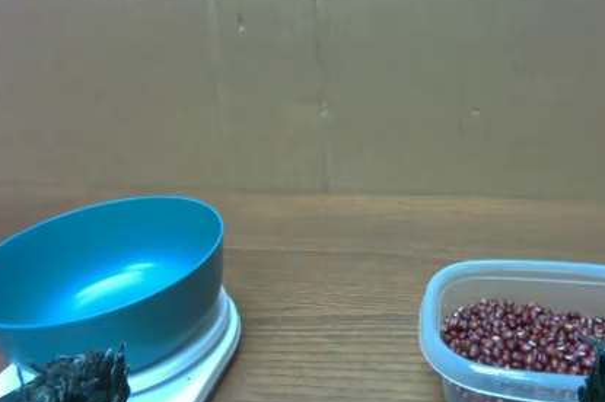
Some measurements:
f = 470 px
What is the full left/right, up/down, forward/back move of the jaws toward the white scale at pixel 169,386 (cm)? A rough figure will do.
13 centimetres to the left, 17 centimetres down, 16 centimetres forward
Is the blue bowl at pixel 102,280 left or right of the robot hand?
left
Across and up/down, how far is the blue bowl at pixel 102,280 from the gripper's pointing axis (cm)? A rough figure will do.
21 centimetres to the left, 15 centimetres down
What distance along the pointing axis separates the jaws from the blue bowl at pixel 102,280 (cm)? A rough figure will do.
about 26 centimetres
